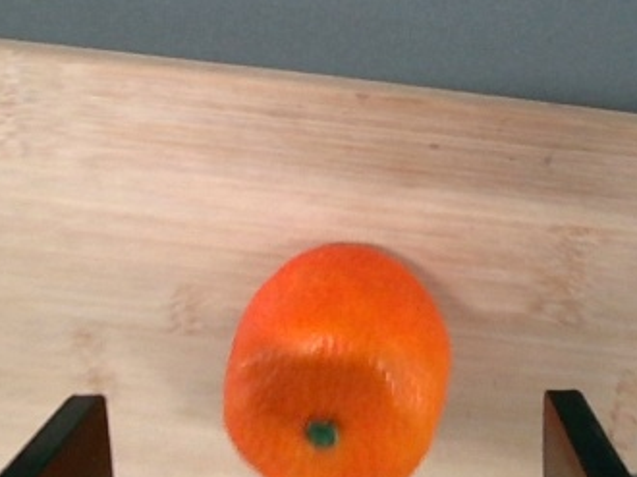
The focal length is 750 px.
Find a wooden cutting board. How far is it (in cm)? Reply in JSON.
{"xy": [4, 226], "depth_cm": 25.2}
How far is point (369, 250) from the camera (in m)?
0.239
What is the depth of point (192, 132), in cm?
23.8
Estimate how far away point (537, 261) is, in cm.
24.4
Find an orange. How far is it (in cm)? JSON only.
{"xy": [338, 367], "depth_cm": 19.9}
